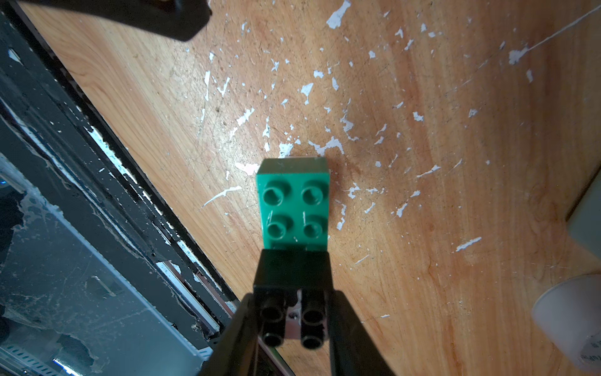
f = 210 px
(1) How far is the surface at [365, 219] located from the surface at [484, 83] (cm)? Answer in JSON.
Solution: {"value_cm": 15.0}
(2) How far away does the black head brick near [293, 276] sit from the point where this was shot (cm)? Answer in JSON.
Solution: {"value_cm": 8.6}
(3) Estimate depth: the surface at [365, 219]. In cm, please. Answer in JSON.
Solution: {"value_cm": 23.2}
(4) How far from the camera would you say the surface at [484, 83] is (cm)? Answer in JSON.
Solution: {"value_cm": 17.2}
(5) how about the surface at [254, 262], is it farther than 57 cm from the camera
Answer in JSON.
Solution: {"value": false}
